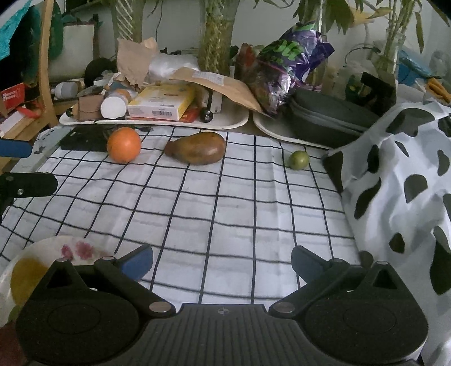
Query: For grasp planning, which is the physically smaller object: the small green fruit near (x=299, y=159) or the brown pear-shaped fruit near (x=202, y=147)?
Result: the small green fruit
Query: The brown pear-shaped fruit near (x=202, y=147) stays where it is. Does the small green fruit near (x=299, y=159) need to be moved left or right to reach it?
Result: left
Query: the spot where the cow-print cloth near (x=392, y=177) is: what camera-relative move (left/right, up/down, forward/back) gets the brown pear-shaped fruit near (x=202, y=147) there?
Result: right by 24.5 centimetres / down by 4.0 centimetres / back by 6.8 centimetres
